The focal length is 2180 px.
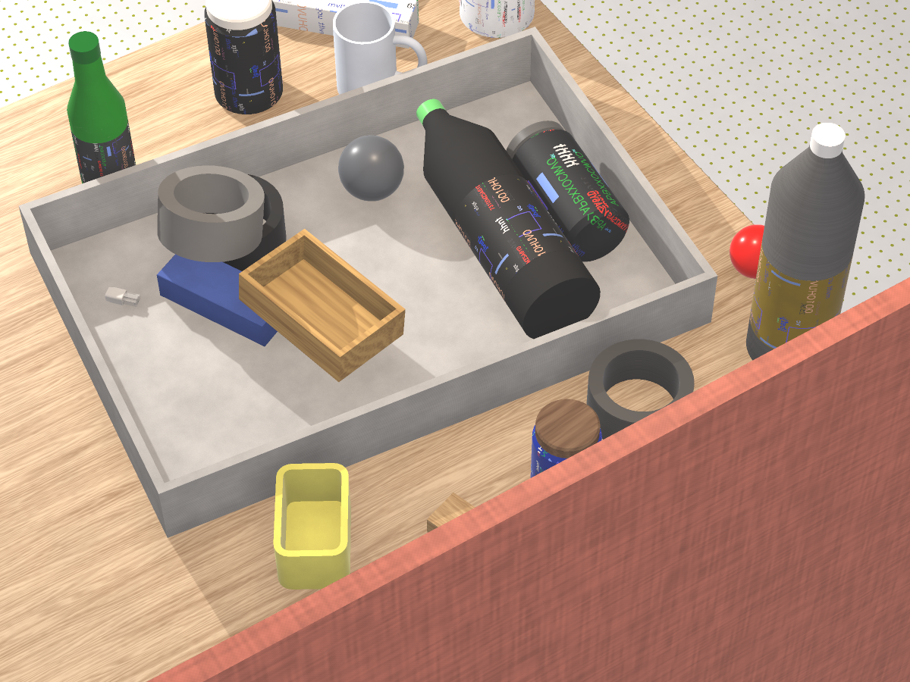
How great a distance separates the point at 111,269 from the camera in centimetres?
229.3

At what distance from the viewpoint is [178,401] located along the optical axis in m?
2.19

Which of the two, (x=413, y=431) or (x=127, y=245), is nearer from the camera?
(x=413, y=431)

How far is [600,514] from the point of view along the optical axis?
1.59 meters

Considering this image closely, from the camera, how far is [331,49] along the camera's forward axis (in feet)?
8.20

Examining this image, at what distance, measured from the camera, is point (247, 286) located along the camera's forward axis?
2.19 m

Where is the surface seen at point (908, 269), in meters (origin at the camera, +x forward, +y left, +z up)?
(3.254, -0.677, 0.107)

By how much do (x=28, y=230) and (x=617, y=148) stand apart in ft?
2.03

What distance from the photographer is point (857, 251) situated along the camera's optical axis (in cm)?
327.7

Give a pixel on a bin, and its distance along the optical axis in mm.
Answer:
[312,525], 2094 mm

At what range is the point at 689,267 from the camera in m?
2.23

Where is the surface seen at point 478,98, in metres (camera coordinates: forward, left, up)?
(2.443, -0.026, 0.272)

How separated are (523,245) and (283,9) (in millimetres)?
495

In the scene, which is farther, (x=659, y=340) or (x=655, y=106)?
(x=655, y=106)

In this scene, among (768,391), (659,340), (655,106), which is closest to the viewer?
(768,391)

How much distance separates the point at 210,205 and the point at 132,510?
1.146 feet

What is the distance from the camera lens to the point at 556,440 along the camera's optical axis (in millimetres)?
1973

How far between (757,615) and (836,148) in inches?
16.96
